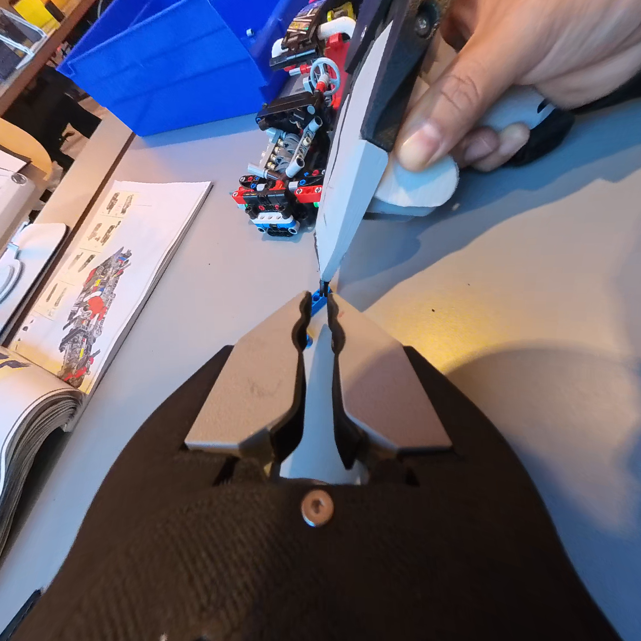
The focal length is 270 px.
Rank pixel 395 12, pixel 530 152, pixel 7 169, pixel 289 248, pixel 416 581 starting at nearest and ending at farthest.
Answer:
1. pixel 416 581
2. pixel 395 12
3. pixel 530 152
4. pixel 289 248
5. pixel 7 169

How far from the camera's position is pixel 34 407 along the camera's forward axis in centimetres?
20.3

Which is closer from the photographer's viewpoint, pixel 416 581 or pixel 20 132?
pixel 416 581

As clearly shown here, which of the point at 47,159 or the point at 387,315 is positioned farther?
the point at 47,159

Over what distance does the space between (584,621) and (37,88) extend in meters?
2.303

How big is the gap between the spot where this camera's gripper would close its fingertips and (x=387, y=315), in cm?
4.5

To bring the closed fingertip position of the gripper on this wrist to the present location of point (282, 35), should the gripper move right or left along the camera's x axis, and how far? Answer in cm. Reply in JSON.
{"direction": "left", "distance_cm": 3.9}

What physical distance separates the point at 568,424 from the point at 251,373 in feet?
0.444

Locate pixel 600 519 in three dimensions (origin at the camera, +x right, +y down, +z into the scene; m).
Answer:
(0.107, 0.076, 0.102)

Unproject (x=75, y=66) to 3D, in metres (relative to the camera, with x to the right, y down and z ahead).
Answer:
(-0.298, -0.309, 0.328)

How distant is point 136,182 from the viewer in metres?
0.358

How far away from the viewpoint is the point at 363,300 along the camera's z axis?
0.175 m

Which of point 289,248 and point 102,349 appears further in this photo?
point 102,349

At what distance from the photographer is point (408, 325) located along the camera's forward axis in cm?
15.7

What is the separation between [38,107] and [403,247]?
2124 mm

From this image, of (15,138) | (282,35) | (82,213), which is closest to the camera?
(282,35)

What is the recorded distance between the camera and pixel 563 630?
3.8cm

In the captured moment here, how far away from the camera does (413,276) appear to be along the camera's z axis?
0.551 feet

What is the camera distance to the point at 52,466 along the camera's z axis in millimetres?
222

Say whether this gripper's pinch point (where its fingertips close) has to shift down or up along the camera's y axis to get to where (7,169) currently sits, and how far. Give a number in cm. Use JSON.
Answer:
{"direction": "up", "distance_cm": 16.2}

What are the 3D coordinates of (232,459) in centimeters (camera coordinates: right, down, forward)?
(-2.0, 3.2, 6.2)

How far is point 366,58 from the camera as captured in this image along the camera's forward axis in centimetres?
11.7

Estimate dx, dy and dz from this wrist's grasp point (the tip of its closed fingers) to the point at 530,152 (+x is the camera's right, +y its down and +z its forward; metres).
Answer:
(0.120, -0.081, 0.001)

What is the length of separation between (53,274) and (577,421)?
539 millimetres

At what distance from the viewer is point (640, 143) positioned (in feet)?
0.482

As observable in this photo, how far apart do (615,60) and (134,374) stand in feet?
1.123

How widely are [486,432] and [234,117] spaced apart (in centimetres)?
41.6
